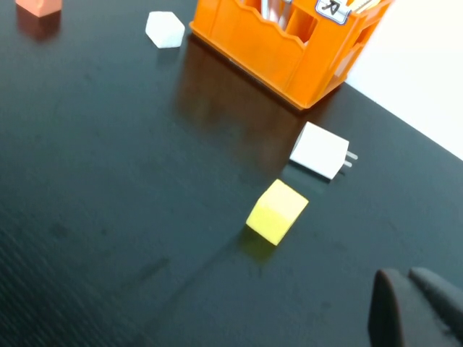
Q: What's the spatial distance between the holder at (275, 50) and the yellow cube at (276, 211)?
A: 25.1 centimetres
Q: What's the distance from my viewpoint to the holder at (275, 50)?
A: 54.4 centimetres
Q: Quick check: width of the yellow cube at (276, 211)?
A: 3.7 centimetres
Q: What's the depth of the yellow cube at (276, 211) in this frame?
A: 37.8 centimetres
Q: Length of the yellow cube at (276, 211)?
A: 5.1 centimetres
